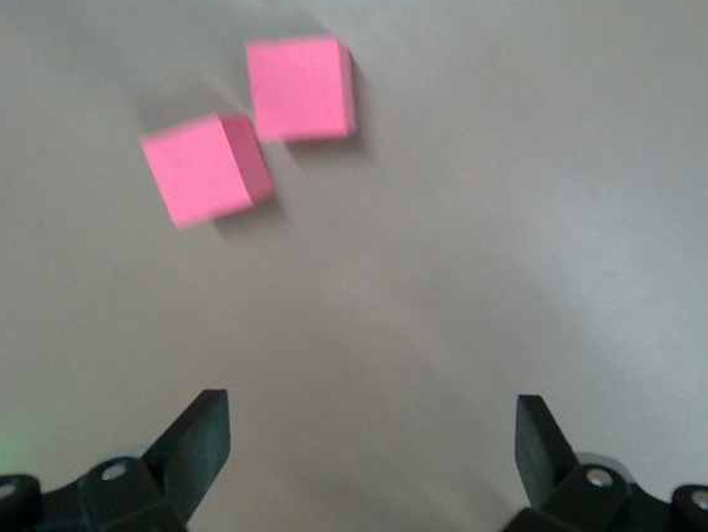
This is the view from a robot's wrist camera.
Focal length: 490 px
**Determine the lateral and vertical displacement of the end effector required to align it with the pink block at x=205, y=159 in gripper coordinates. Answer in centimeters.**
Go 12.5 centimeters left and 9.8 centimeters up.

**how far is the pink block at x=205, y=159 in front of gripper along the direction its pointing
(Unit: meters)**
Something like 0.175 meters.

